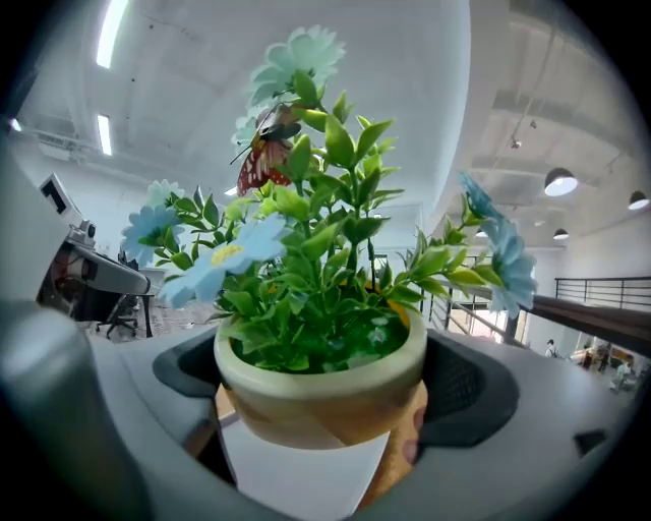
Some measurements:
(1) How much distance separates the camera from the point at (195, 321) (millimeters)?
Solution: 2206
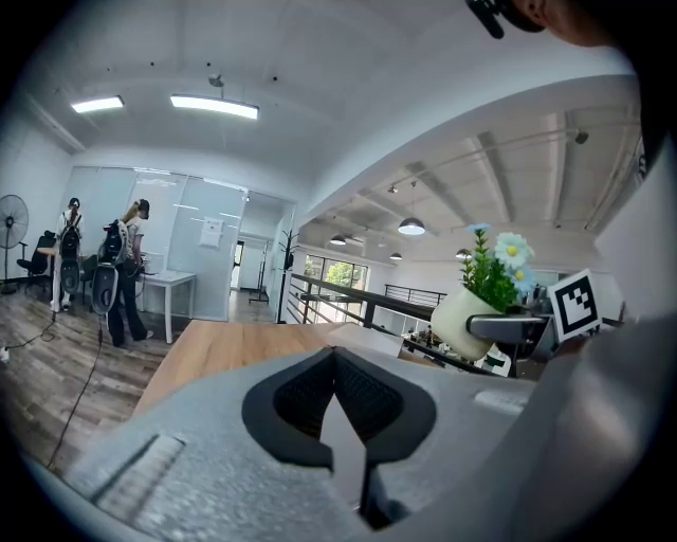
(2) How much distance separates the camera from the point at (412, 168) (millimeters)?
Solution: 3084
